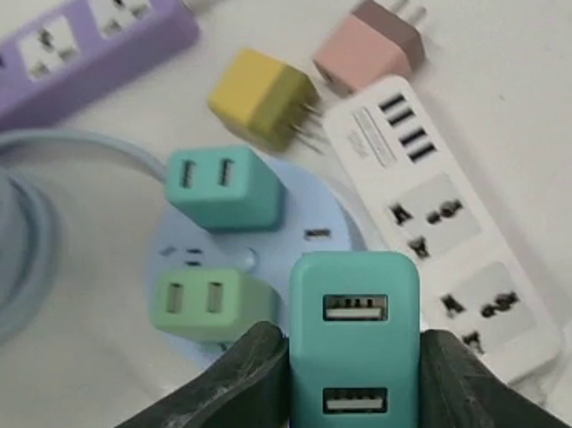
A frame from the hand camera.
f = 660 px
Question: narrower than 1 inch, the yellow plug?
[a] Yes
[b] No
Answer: [b] No

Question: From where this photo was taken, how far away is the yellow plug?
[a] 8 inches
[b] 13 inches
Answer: [b] 13 inches

